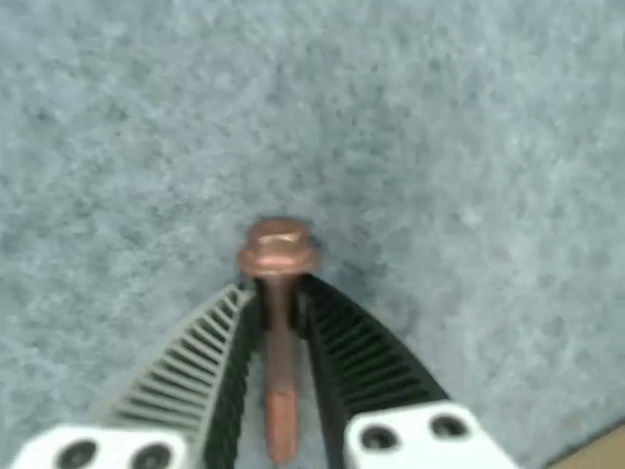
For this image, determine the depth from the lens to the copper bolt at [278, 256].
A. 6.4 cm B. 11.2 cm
B. 11.2 cm
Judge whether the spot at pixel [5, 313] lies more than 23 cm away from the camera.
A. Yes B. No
B. No
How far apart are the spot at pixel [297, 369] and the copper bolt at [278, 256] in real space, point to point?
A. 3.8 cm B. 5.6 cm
A. 3.8 cm
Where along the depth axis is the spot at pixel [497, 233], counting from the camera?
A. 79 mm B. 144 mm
B. 144 mm
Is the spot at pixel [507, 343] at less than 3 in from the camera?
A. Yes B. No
B. No
